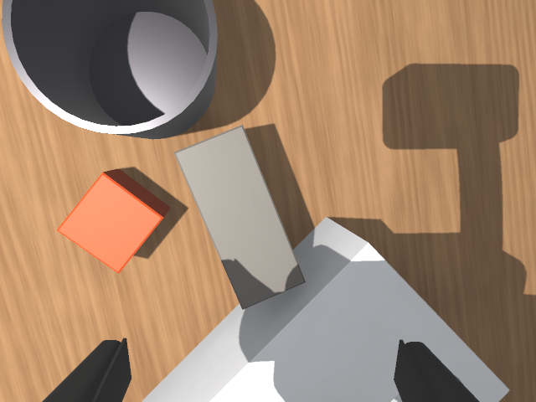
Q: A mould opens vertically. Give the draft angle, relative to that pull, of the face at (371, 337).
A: 90 degrees.
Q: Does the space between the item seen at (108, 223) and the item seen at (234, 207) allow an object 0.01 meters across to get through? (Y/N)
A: Y.
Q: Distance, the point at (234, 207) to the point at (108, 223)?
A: 0.07 meters.
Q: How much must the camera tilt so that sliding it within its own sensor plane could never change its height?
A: 11 degrees.
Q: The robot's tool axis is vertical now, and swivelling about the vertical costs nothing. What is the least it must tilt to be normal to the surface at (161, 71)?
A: 0 degrees.
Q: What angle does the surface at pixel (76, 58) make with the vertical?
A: 0 degrees.
